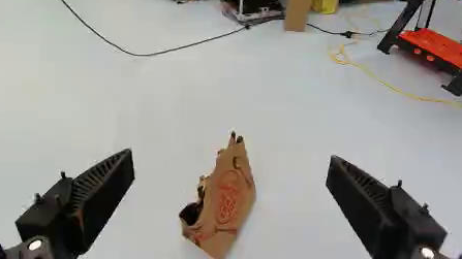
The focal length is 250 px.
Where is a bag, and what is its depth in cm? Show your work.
Pixel: (222, 199)
Edges: (197, 246), (247, 157)
Size in the image = √((247 - 197)² + (246 - 157)²) = 102 px
Actual size ≈ 33.1 cm
Distance from the camera = focal length · actual size / size in the image = 250 · 33.1 / 102 = 81.1 cm
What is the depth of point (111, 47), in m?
2.035
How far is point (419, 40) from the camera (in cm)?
186.1
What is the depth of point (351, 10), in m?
2.715
